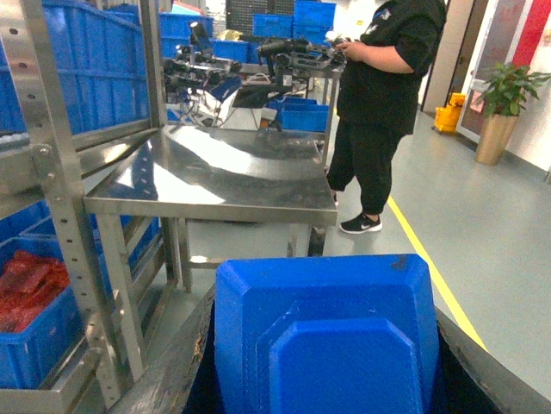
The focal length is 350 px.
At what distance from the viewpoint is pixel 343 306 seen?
65mm

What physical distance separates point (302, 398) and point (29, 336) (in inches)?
35.60

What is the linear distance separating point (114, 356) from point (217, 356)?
1.04m

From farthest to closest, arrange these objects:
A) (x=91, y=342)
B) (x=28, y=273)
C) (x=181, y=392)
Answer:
(x=28, y=273) > (x=91, y=342) > (x=181, y=392)

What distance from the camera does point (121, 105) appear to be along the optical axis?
1.11 m

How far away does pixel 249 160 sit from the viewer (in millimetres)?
1003

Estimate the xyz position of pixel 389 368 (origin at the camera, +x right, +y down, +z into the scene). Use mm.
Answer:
(19, 28, 63)

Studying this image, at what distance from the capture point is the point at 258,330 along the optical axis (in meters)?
0.07

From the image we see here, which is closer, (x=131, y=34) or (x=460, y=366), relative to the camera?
(x=460, y=366)

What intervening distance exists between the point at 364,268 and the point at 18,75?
2.378ft

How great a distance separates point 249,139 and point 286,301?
1.16 meters

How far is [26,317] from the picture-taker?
2.934 feet

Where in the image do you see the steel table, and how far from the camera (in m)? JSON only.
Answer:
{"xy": [214, 177], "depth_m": 0.884}

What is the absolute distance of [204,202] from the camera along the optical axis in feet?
2.48

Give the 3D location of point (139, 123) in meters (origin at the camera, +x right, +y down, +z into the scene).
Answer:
(-0.487, -0.307, 1.180)

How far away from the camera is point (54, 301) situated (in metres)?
0.85

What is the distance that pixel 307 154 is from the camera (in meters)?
1.08

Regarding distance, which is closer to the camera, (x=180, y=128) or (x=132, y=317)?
(x=132, y=317)
